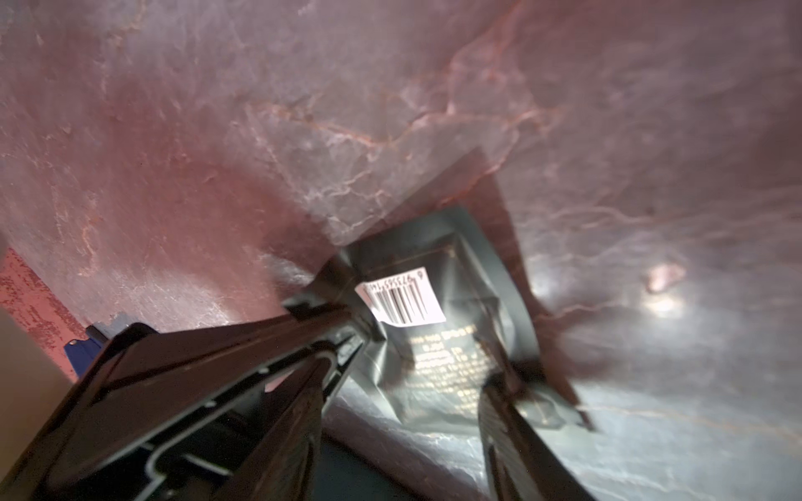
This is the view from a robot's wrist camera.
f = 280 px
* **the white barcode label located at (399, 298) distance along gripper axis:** 1.6cm.
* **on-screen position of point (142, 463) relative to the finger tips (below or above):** Below.
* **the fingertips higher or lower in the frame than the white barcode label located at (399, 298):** Lower.
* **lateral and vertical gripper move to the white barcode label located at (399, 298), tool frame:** Right: 0.1cm, up: 3.0cm.
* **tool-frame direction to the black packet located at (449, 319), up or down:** Up.
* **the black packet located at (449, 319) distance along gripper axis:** 0.9cm.
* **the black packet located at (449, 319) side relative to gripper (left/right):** Right.
